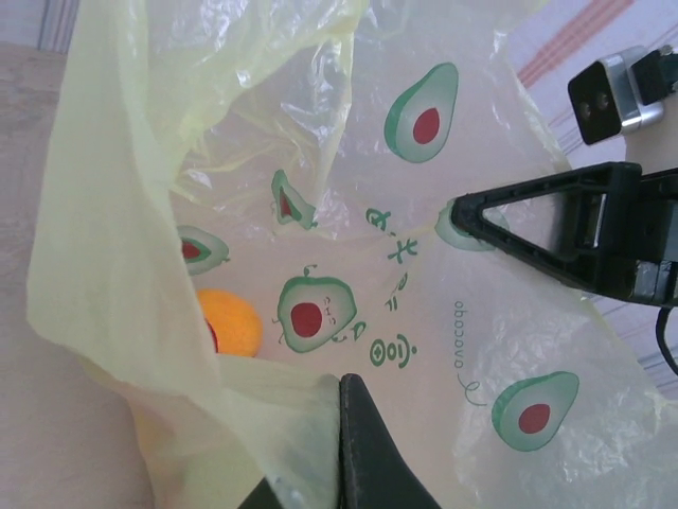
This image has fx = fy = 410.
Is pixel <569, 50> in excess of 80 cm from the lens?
Nope.
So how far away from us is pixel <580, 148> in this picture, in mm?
Approximately 553 mm.
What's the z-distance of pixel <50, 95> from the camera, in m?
Approximately 0.428 m.
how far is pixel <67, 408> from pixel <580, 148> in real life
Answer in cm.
Approximately 63.6 cm.
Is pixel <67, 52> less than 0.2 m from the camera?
Nope.
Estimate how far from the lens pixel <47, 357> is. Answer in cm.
Approximately 30.1 cm.
